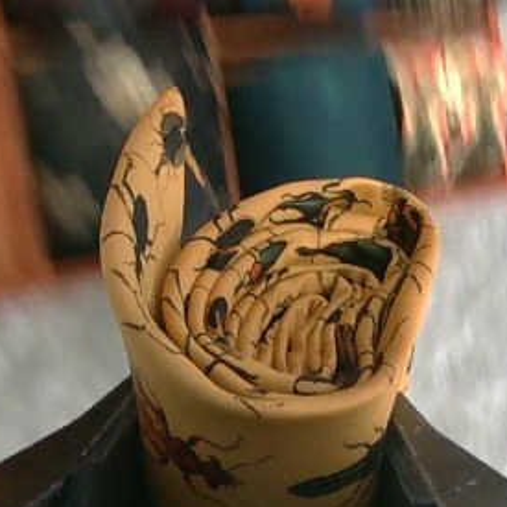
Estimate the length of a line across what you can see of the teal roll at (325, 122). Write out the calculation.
True span ≈ 7.4 cm
Endpoints: (231, 129), (396, 117)
Apparent span = √((396 - 231)² + (129 - 117)²) = 165 px
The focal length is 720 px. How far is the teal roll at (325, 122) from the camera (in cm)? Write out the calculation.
Distance from the camera = focal length × true span / apparent span = 720 × 7.4 / 165 = 32.3 cm
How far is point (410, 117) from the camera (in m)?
0.33
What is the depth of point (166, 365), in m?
0.09
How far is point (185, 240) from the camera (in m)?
0.13
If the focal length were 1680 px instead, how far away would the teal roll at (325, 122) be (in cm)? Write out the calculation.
Distance from the camera = focal length × true span / apparent span = 1680 × 7.4 / 165 = 75.3 cm
